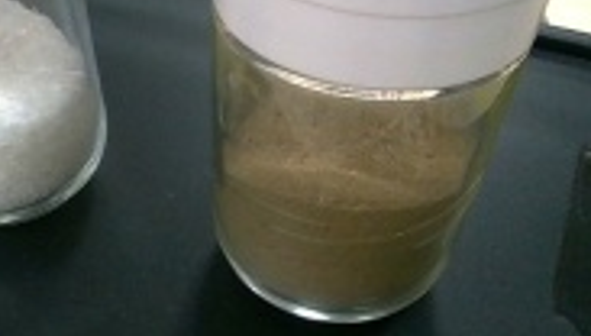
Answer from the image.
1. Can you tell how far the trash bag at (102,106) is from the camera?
I'd need a view that shows the trash bag, and this one doesn't.
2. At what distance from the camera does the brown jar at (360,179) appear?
0.135 m
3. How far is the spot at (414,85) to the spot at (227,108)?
0.040 m
